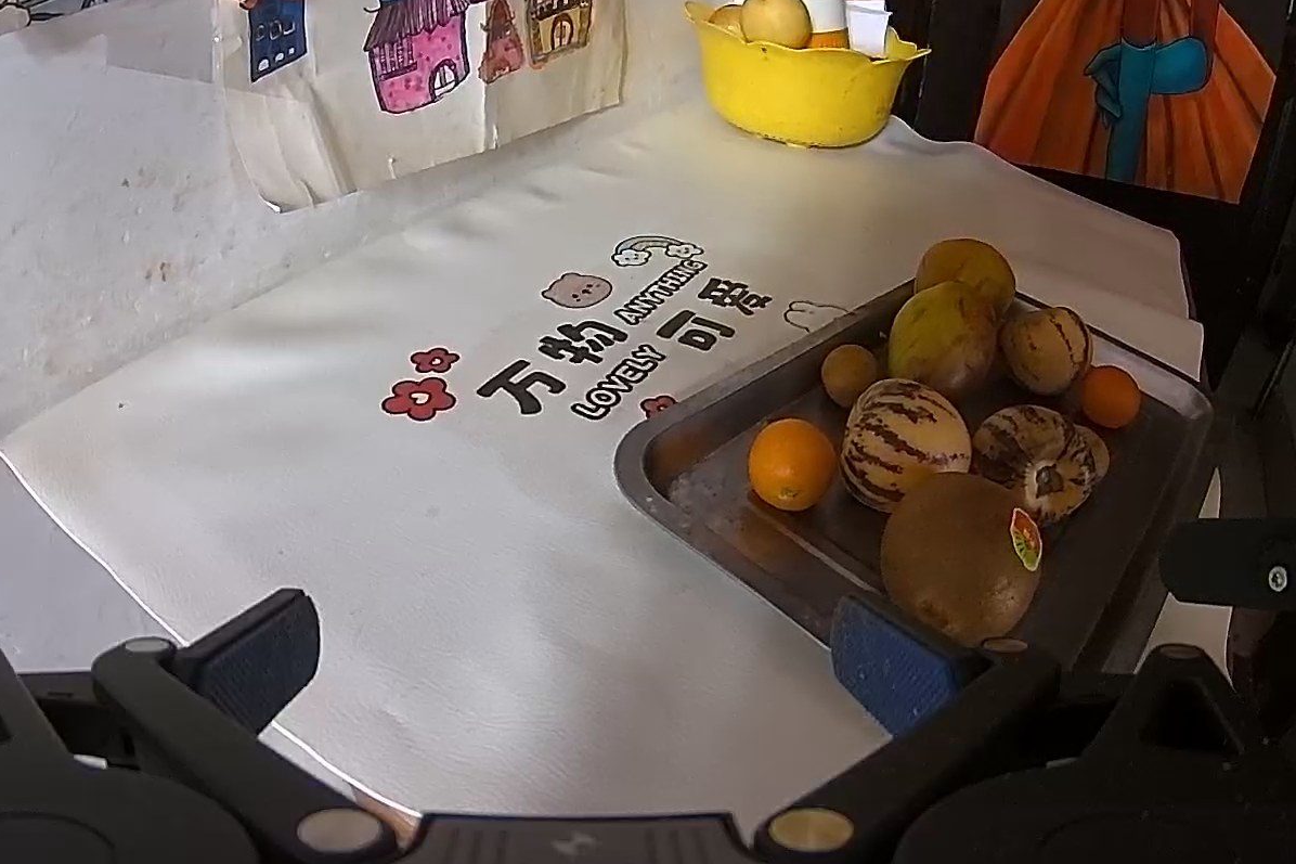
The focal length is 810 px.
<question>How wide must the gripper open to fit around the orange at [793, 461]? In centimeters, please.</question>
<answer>3.3 centimeters or so.</answer>
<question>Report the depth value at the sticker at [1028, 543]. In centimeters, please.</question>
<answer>About 22.3 centimeters.</answer>
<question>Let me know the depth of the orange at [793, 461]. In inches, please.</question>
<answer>Close to 11.2 inches.</answer>
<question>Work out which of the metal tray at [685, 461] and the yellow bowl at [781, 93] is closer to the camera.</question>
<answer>Should be the metal tray.</answer>
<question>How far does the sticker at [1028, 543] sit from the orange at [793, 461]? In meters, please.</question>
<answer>Looks like 0.092 meters.</answer>
